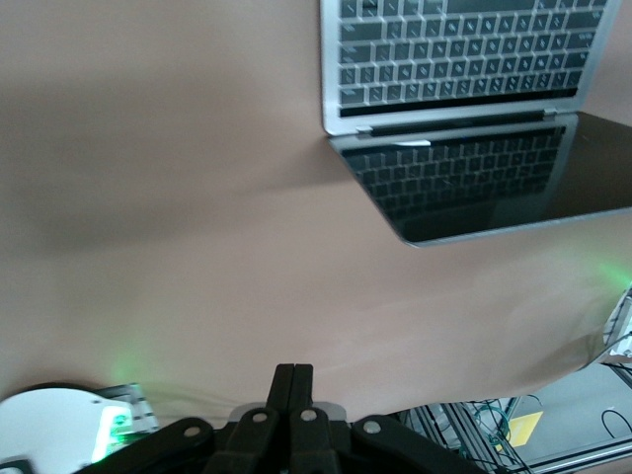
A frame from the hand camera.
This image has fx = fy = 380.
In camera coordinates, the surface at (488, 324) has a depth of 25 inches.
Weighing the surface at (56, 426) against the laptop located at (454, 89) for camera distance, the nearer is the laptop located at (454, 89).
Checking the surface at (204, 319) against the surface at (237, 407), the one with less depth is the surface at (204, 319).
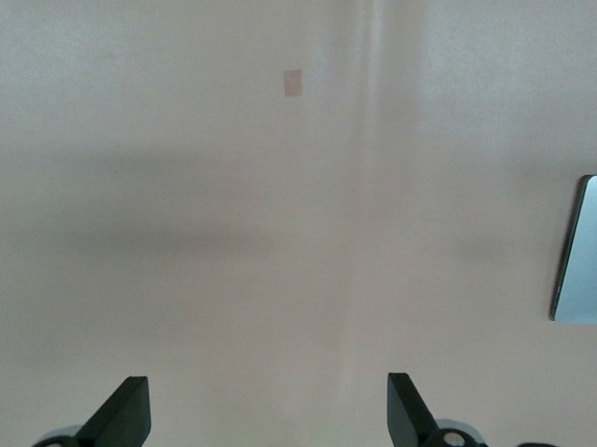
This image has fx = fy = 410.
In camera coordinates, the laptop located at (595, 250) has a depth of 21 inches.
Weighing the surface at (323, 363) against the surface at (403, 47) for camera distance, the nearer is the surface at (403, 47).
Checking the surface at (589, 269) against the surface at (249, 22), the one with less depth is the surface at (249, 22).
